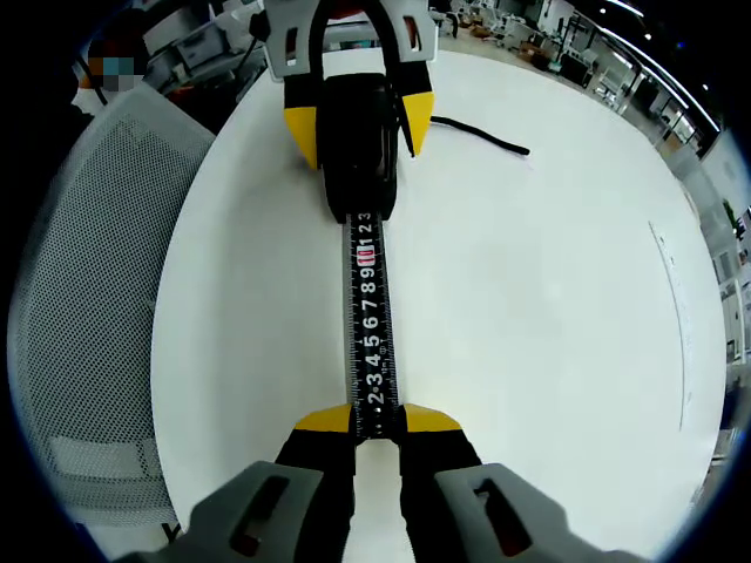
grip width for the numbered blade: 2.3 cm
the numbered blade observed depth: 12.6 cm
